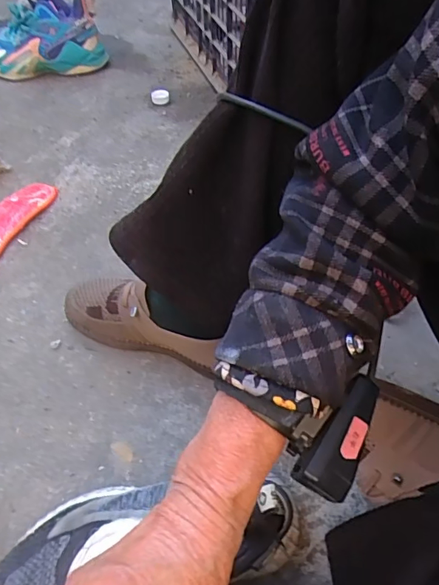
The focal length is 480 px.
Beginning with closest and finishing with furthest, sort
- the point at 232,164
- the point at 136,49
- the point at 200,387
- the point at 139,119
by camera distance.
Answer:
the point at 232,164 < the point at 200,387 < the point at 139,119 < the point at 136,49

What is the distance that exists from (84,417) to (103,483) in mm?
70

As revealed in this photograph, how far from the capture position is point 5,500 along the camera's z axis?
0.419 m

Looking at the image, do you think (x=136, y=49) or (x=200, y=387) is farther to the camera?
(x=136, y=49)

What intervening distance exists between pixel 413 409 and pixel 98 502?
0.874 feet

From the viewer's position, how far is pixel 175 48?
0.931 m

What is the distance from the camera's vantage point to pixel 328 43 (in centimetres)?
28.1

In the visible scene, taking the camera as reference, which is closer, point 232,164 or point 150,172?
point 232,164

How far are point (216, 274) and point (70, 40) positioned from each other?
664 mm

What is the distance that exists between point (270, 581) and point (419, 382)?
242mm

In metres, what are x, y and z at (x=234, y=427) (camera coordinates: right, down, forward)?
(0.007, 0.070, 0.249)

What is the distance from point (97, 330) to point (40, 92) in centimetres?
54.5

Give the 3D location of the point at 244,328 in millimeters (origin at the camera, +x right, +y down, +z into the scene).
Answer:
(13, 19, 256)

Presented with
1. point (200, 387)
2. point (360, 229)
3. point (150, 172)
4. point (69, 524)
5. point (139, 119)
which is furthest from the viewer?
point (139, 119)

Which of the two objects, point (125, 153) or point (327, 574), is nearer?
point (327, 574)

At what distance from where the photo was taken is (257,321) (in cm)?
25.2

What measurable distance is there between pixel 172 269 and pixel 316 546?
256 millimetres

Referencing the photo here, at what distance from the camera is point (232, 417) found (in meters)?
0.252

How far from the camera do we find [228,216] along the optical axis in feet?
1.201

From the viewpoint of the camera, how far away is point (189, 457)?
26.5 cm

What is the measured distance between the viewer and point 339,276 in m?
0.246

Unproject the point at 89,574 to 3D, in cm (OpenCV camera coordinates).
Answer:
(-5.8, 12.5, 21.1)

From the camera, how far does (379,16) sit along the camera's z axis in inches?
10.15
